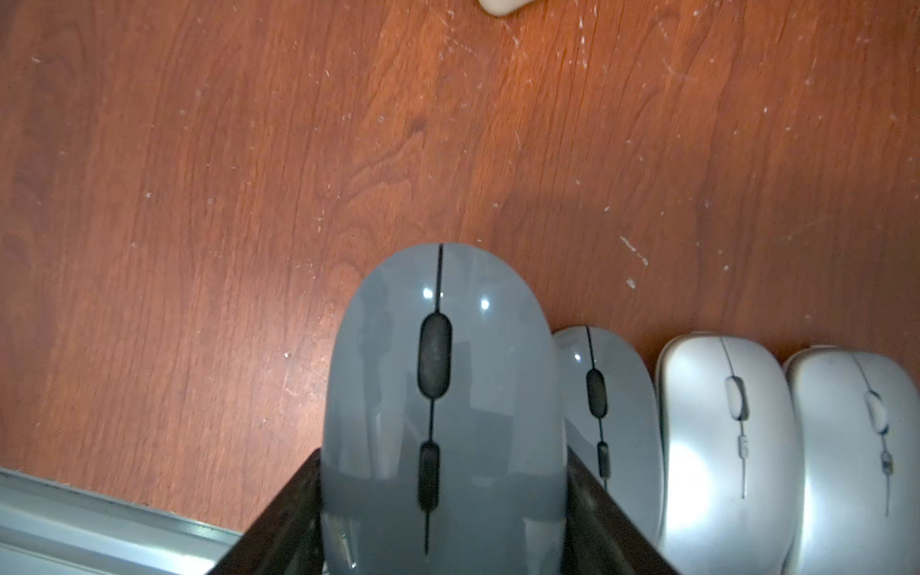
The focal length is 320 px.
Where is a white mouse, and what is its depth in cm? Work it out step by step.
Pixel: (730, 432)
Opposite edges: (664, 455), (801, 453)
Span in pixels = sqrt((801 - 664)**2 + (455 - 453)**2) = 137 px
True span ~ 6.2 cm
Depth = focal length * true span / span in pixels = 320 * 6.2 / 137 = 14.5 cm
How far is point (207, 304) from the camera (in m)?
0.161
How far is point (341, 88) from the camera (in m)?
0.162
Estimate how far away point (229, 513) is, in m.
0.160
